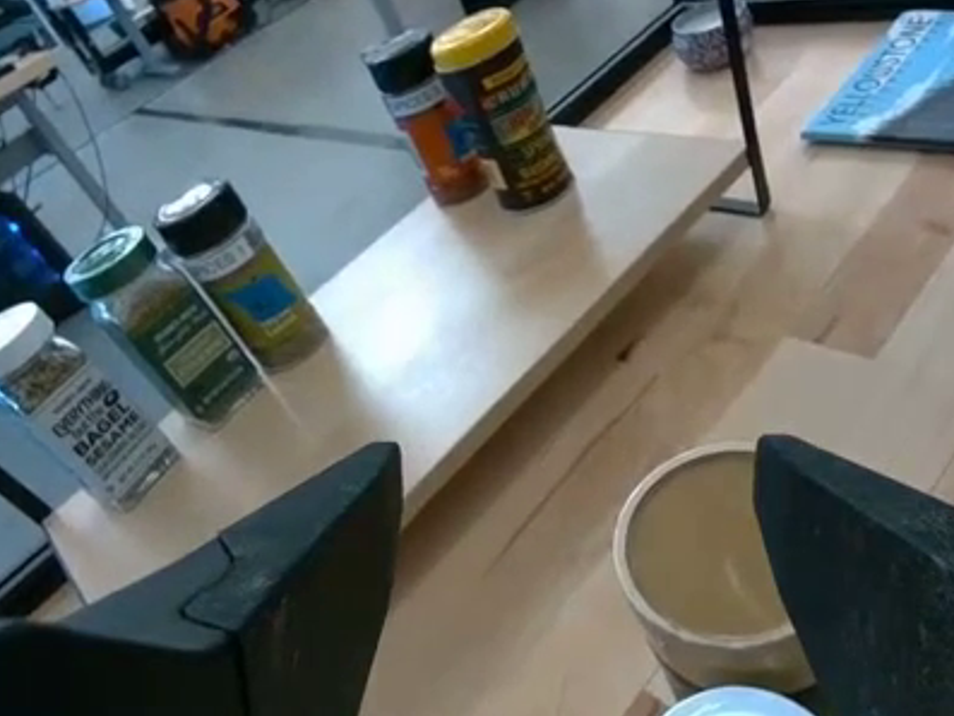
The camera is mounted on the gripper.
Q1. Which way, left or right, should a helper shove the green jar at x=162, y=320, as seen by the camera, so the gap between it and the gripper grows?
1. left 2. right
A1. 1

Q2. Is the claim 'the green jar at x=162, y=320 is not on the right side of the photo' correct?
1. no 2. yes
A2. 2

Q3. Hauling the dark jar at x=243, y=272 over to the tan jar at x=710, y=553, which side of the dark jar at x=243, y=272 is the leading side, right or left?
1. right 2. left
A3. 1

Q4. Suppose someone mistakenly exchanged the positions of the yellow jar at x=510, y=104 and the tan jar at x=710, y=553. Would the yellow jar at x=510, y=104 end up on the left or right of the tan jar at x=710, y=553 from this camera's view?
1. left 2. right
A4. 2

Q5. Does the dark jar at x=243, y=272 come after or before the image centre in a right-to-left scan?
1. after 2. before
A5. 1

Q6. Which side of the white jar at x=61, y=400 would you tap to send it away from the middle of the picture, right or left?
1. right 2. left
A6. 1

